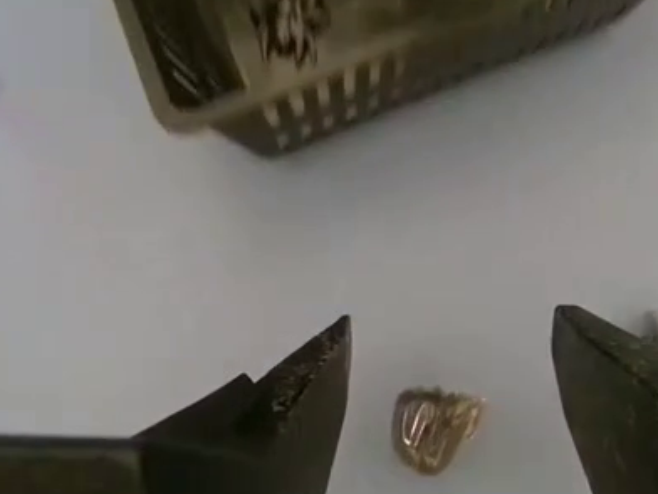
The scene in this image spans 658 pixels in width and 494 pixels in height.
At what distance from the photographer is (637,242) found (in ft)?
0.496

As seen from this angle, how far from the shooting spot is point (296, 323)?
15.7 cm

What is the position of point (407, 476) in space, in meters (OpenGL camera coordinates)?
(0.021, -0.061, -0.143)

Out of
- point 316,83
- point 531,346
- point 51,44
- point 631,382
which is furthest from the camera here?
point 51,44

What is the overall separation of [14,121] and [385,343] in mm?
140

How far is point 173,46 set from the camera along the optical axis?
14.3 cm

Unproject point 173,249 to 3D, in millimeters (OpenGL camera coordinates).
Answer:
(-46, -1, -168)

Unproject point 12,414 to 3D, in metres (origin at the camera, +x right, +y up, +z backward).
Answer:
(-0.087, -0.046, -0.161)

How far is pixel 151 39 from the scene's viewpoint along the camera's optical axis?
0.129 meters

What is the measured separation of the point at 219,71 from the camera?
17.1 centimetres

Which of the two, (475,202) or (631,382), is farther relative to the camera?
(475,202)

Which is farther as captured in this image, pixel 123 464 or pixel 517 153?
pixel 517 153

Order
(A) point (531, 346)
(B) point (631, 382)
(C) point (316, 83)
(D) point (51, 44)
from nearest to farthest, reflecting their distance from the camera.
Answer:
(B) point (631, 382) → (C) point (316, 83) → (A) point (531, 346) → (D) point (51, 44)

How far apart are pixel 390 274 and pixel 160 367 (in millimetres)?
70

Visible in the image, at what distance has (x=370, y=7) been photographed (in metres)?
0.182

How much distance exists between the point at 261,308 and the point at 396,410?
4.8 cm

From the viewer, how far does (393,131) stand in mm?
170

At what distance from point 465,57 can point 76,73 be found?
0.129 meters

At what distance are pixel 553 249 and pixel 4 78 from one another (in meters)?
0.187

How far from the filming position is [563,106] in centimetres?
16.5

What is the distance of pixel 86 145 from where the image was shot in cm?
18.1

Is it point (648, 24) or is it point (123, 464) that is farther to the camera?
point (648, 24)

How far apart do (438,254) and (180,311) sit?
7.7 centimetres
